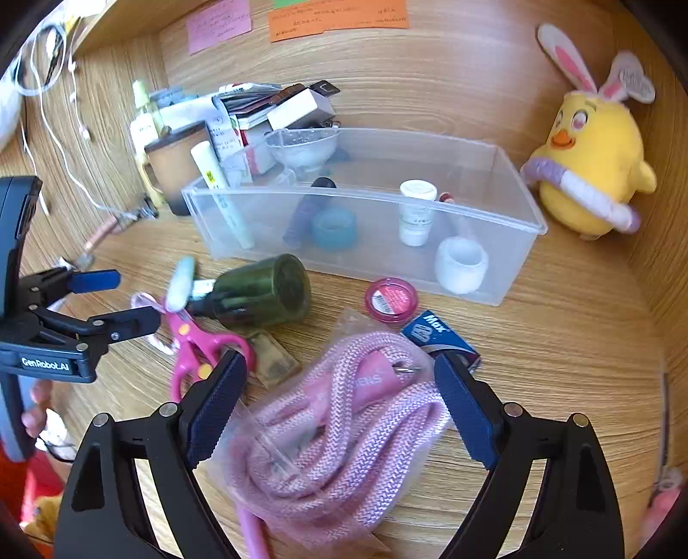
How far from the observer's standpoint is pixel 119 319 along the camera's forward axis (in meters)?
0.120

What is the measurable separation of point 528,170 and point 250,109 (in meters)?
0.347

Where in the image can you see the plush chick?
(593, 171)

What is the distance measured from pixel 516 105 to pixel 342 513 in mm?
448

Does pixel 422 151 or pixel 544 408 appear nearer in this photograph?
pixel 544 408

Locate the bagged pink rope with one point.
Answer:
(339, 434)

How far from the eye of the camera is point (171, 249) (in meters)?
0.262

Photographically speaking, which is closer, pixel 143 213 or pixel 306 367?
pixel 306 367

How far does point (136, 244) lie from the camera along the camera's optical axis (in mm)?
288

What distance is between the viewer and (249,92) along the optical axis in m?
0.262

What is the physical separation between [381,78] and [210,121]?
24.4 cm

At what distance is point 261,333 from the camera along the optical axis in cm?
16.2

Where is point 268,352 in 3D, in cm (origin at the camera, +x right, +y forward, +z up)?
(-4.2, 15.1, -4.0)

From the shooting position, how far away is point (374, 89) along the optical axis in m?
0.301

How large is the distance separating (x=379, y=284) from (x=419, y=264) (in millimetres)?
31

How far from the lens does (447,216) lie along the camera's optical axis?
0.434 feet

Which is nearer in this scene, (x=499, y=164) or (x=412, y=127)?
(x=499, y=164)

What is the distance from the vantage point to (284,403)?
4.31 inches

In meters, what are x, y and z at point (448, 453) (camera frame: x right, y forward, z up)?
(0.057, 0.109, -0.087)
